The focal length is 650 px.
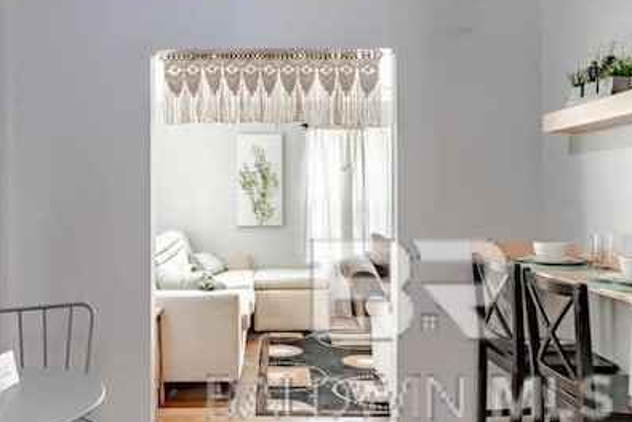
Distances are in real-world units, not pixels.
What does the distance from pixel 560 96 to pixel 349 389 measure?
226 centimetres

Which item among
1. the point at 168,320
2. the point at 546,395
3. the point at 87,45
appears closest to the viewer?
the point at 546,395

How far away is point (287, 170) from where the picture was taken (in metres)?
7.20

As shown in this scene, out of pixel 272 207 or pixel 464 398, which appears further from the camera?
pixel 272 207

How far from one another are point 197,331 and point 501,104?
2332mm

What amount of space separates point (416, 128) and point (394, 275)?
78 cm

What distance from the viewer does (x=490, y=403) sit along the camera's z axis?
3530 millimetres

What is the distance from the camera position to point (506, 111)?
350 cm

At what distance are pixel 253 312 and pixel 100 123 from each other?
10.4ft

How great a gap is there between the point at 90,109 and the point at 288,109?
168 centimetres

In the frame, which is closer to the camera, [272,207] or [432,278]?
[432,278]

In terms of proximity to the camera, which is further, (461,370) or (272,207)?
(272,207)

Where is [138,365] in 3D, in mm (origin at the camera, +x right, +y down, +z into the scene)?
(-922, 800, 3341)

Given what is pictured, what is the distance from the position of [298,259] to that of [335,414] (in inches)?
132

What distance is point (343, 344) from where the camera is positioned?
222 inches

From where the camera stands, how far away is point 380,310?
480cm

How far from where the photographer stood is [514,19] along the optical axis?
11.5 ft

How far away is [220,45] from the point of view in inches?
131

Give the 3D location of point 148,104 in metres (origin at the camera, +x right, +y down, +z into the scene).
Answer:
(-0.87, -0.55, 3.31)

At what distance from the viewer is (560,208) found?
3.35 m

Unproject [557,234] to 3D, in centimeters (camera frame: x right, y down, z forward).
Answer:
(119, 11, 339)

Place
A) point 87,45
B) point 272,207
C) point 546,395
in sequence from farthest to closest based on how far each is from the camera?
point 272,207 > point 87,45 > point 546,395

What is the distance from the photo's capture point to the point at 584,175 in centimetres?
310
